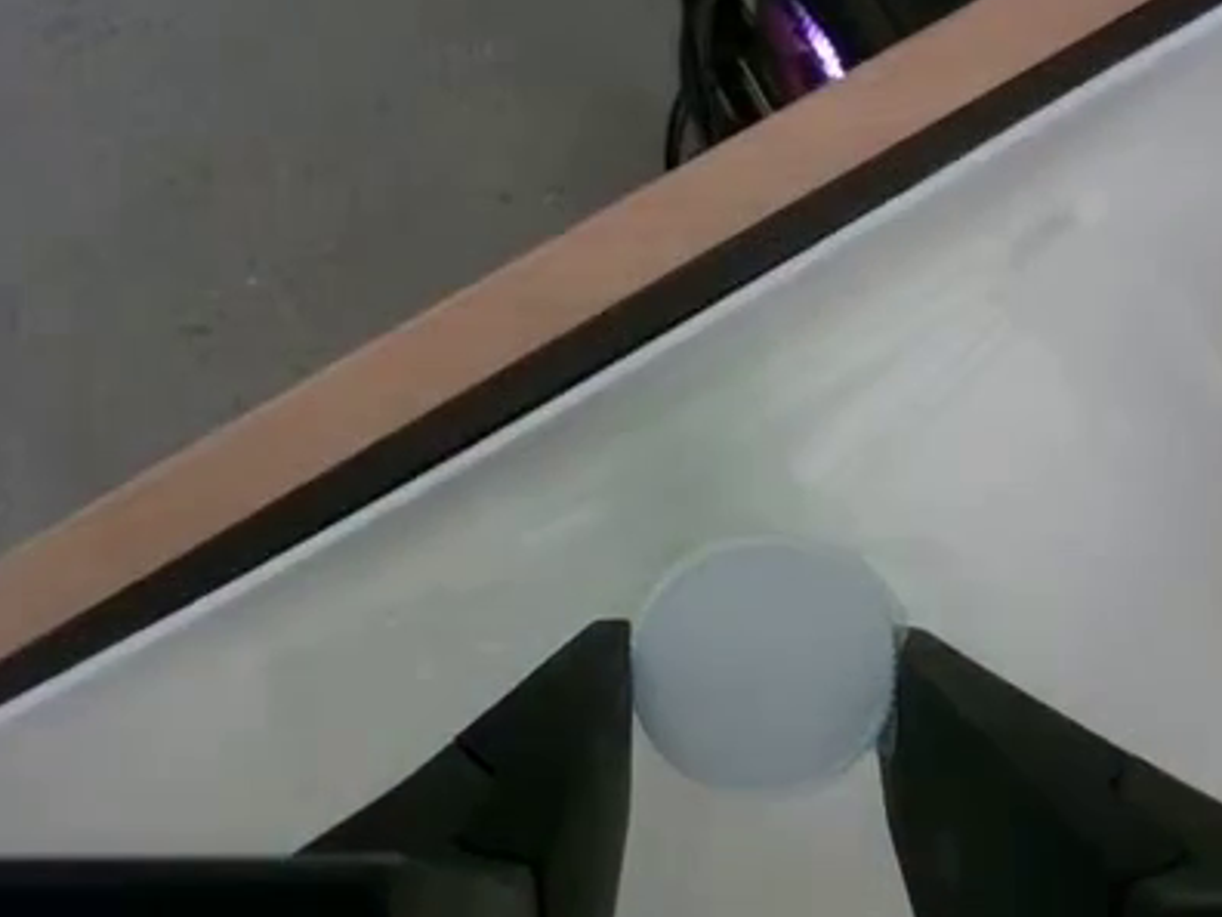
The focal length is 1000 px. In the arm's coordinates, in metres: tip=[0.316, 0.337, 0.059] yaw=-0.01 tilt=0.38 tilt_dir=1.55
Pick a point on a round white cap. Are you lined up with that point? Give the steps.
Round white cap: at (754, 659)
Where the gripper would land: (764, 678)
Error right in the image ≈ -0.002 m
Error up in the image ≈ 0.003 m
Image right, in the arm's axes = (cos(yaw), sin(yaw)) = (cos(-0.01), sin(-0.01)) = (1.000, -0.010)
Image up, in the arm's axes = (-sin(yaw), cos(yaw)) = (0.010, 1.000)
Move = error right * image right + error up * image up = -0.002 * (1.000, -0.010) + 0.003 * (0.010, 1.000) = (-0.002, 0.003) m
Target = tip + move = (0.316, 0.337) + (-0.002, 0.003) = (0.314, 0.340) m
Distance to move = sqrt((-0.002)^2 + 0.003^2) = 0.004 m
Lined up (within 0.02 m)? 0.004 < 0.02, so yes
